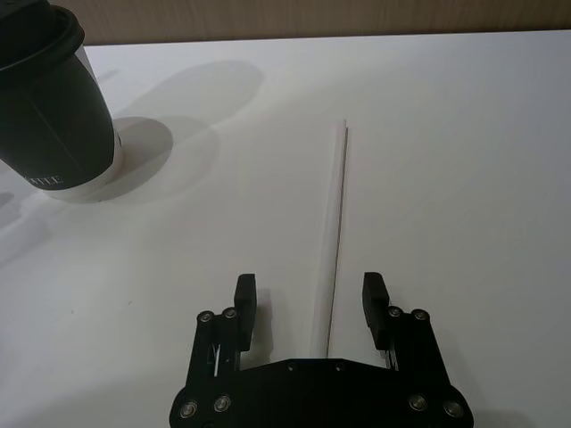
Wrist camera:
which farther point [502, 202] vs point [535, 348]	point [502, 202]
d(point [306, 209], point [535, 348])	13.4 centimeters
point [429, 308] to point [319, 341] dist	5.7 centimeters
